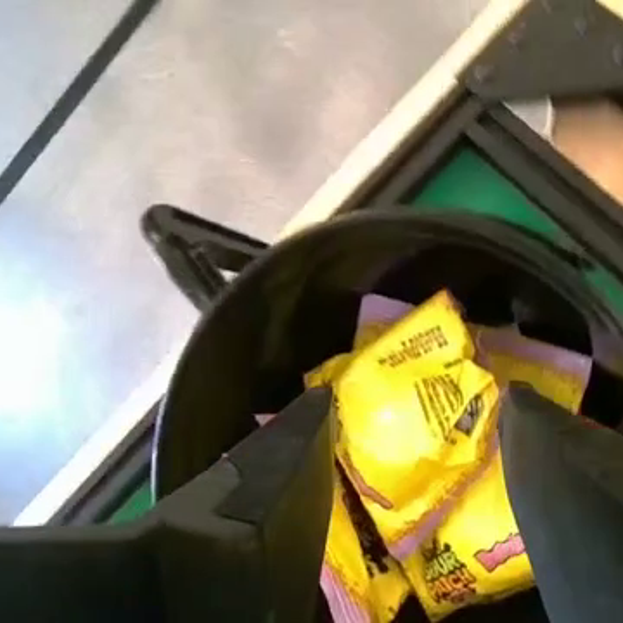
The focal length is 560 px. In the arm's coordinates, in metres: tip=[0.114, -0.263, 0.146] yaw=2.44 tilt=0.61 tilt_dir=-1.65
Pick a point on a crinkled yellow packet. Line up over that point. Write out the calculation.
Crinkled yellow packet: pixel (416, 391)
Going straight down, the gripper lands at: (486, 398)
Gap right in the picture ≈ -0.023 m
Gap up in the picture ≈ 0.002 m
Picture right, in the arm's axes = (cos(yaw), sin(yaw)) = (cos(2.44), sin(2.44)) = (-0.764, 0.645)
Picture up, in the arm's axes = (-sin(yaw), cos(yaw)) = (-0.645, -0.764)
Move = gap right × picture right + gap up × picture up = -0.023 × (-0.764, 0.645) + 0.002 × (-0.645, -0.764) = (0.016, -0.016) m
Goal = tip + move = (0.114, -0.263) + (0.016, -0.016) = (0.130, -0.279) m
Length of the move = √(0.016² + (-0.016)²) = 0.023 m
Already lined up (within 0.02 m)? 0.023 ≥ 0.02, so no
